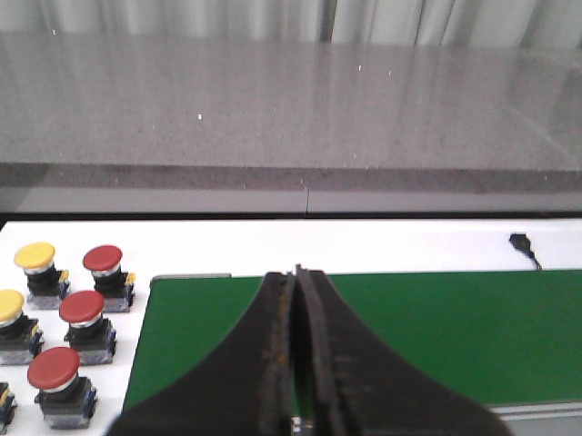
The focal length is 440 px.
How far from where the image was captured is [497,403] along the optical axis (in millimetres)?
354

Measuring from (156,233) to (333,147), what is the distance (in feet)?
0.90

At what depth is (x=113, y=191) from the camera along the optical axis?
0.60 metres

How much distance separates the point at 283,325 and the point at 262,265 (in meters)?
0.48

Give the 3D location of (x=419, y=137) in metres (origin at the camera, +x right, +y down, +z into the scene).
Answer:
(0.194, -0.091, 0.679)

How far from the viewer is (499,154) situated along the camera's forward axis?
0.64 m

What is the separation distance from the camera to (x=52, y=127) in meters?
0.64

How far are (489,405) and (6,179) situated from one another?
60.0cm

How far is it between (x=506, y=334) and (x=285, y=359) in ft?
1.30

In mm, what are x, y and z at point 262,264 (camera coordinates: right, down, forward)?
(-38, 85, 568)

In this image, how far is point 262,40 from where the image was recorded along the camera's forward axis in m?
1.09

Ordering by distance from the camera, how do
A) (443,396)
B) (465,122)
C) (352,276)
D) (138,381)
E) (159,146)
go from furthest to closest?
(465,122)
(159,146)
(352,276)
(138,381)
(443,396)

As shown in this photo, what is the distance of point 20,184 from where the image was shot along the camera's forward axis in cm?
58.7

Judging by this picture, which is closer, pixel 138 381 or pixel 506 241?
pixel 138 381

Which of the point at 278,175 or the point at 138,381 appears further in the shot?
the point at 278,175

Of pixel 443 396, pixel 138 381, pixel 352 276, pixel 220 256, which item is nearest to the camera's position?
pixel 443 396

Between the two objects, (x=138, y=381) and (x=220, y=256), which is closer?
(x=138, y=381)

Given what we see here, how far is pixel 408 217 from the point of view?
66.9cm

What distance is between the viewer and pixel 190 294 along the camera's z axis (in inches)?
16.97

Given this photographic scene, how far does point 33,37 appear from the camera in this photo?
1.02 metres

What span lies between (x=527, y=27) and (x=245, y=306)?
1.16 m

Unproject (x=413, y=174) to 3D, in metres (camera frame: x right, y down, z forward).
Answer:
(0.166, -0.031, 0.609)
